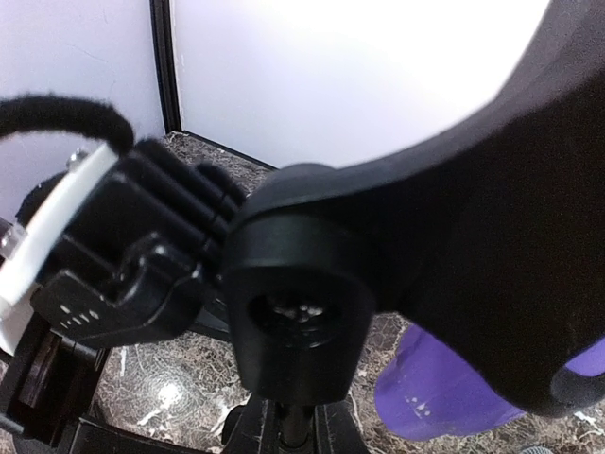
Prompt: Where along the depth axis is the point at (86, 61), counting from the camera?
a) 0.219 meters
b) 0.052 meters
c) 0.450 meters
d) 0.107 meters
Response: c

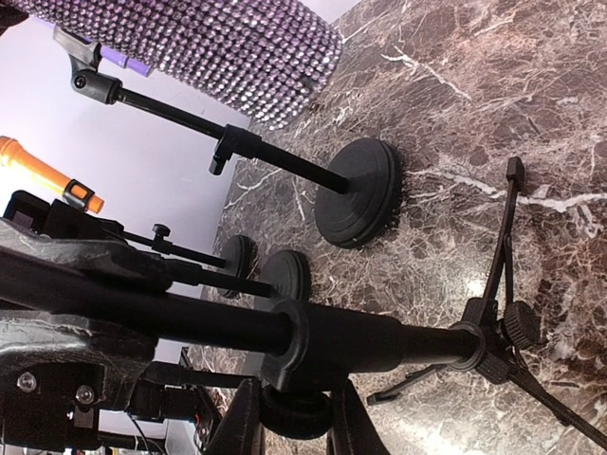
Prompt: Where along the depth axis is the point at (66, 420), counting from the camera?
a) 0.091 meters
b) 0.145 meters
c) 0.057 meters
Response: a

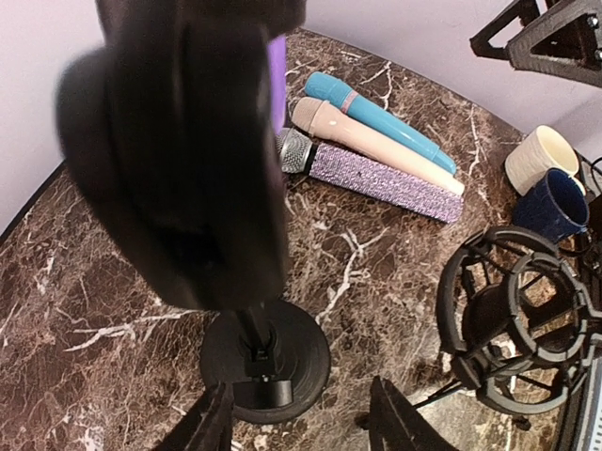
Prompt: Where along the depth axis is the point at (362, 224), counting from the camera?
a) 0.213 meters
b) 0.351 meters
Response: b

